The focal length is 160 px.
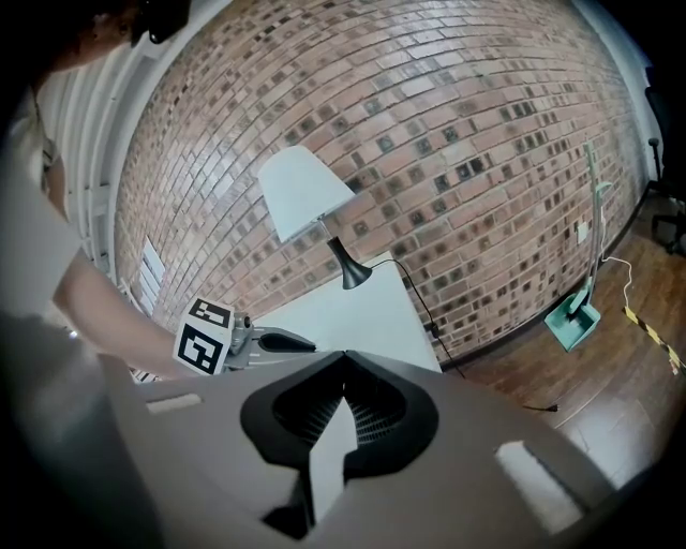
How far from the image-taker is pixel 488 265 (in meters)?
0.48

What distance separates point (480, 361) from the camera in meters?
0.62

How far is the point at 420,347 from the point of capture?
0.17 meters

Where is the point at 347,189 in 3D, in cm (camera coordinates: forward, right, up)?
(33.4, 0.6, 18.4)

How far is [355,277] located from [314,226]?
229 millimetres

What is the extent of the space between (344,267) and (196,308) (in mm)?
339

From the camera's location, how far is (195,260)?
66.5cm

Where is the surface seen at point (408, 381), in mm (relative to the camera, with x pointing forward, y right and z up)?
(66, 30, -52)

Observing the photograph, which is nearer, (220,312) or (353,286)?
(220,312)

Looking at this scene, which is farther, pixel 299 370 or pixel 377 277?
pixel 377 277

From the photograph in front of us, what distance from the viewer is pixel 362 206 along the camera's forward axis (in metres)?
0.47

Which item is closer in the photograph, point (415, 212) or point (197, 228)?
point (415, 212)

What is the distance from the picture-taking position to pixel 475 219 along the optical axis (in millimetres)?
429

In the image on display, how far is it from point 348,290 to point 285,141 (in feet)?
1.66

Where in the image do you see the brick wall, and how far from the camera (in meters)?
(450, 138), 0.346 meters

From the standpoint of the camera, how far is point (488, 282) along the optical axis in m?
0.50

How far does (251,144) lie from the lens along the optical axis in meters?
0.42

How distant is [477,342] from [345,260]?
767 millimetres
